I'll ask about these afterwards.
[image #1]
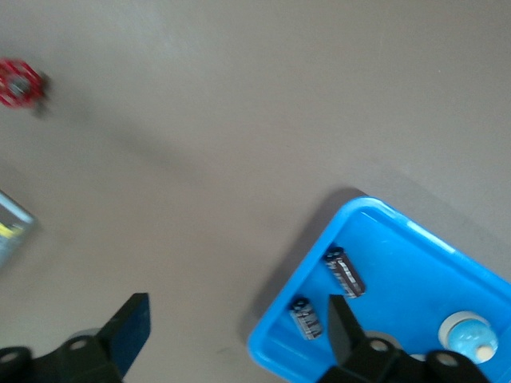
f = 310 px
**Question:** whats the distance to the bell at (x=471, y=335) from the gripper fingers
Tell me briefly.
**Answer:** Roughly 37.9 centimeters.

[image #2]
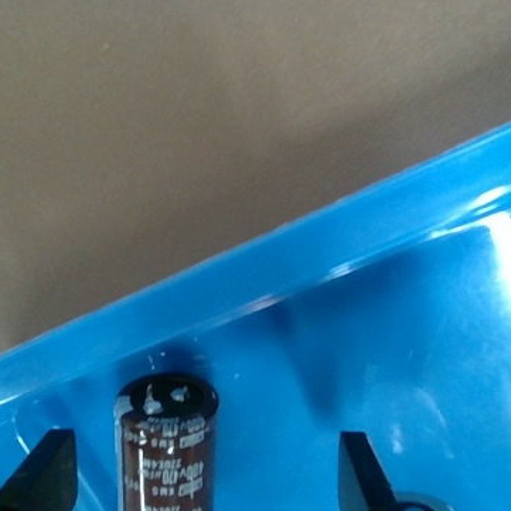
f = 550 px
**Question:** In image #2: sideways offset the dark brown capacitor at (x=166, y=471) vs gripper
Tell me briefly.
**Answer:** I'd say 1.0 centimeters to the left.

